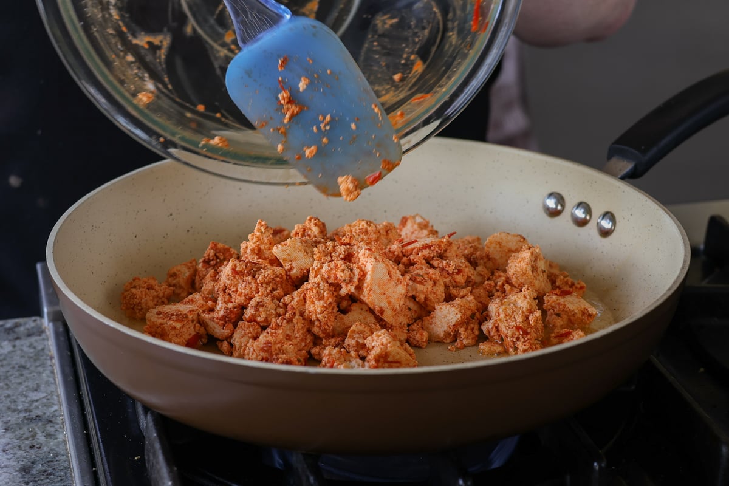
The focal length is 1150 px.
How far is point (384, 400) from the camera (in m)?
0.444
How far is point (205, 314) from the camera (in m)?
0.563
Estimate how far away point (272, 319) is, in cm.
55.0
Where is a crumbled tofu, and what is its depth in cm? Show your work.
Pixel: (362, 295)
Opposite edges: (121, 299), (581, 295)
Size in the image = sqrt((581 - 121)^2 + (299 - 295)^2) = 460 px
Actual size ≈ 22.8 cm
Depth = focal length * actual size / size in the image = 1150 * 22.8 / 460 = 57.0 cm
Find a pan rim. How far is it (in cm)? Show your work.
Pixel: (374, 372)
Opposite edges: (63, 293), (680, 285)
Size in the image = sqrt((680 - 63)^2 + (293 - 285)^2) = 617 px
Actual size ≈ 24.3 cm
Depth = focal length * actual size / size in the image = 1150 * 24.3 / 617 = 45.3 cm
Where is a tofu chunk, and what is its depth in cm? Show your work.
Pixel: (381, 287)
Opposite edges: (364, 248), (398, 325)
Size in the image = sqrt((398 - 364)^2 + (325 - 248)^2) = 84 px
Actual size ≈ 4.1 cm
Depth = focal length * actual size / size in the image = 1150 * 4.1 / 84 = 56.1 cm
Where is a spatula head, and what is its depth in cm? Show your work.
Pixel: (314, 107)
Opposite edges: (258, 39), (378, 180)
Size in the image = sqrt((378 - 258)^2 + (180 - 39)^2) = 185 px
Actual size ≈ 8.6 cm
Depth = focal length * actual size / size in the image = 1150 * 8.6 / 185 = 53.5 cm
